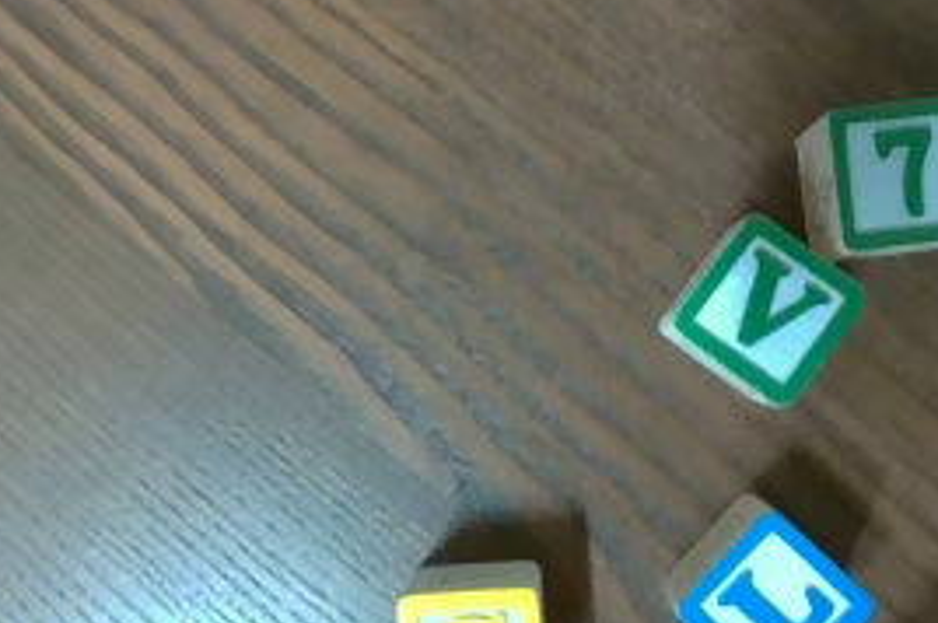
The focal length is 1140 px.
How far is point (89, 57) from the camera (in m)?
0.281
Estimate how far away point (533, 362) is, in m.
0.270
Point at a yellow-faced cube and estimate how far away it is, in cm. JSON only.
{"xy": [467, 614], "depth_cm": 24.0}
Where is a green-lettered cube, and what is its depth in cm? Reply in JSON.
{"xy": [764, 316], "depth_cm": 23.6}
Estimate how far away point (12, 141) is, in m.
0.282
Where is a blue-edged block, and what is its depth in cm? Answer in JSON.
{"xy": [771, 603], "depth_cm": 23.5}
